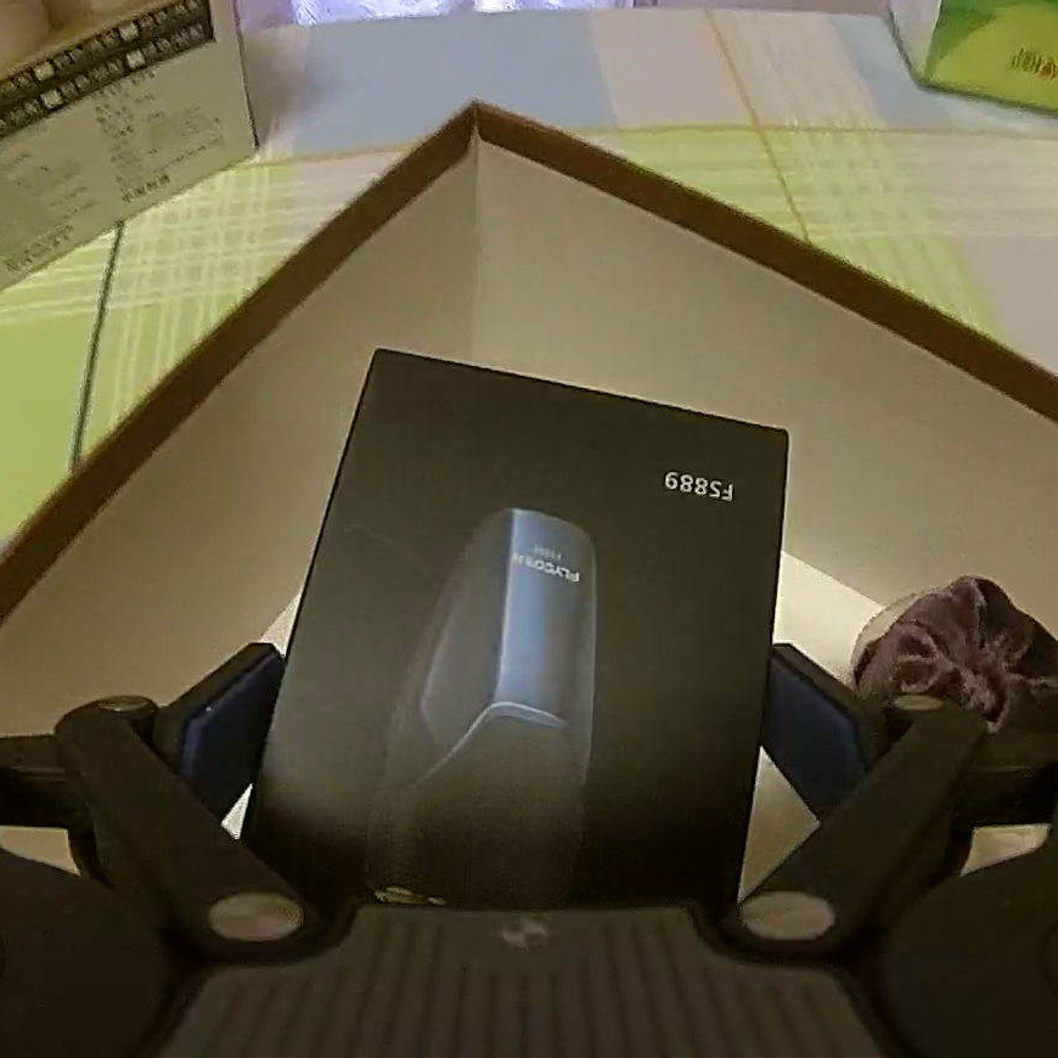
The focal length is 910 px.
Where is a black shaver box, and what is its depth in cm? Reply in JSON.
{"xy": [527, 679], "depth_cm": 13.4}
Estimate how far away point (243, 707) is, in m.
0.13
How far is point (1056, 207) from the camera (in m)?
0.40
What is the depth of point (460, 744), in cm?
12.9
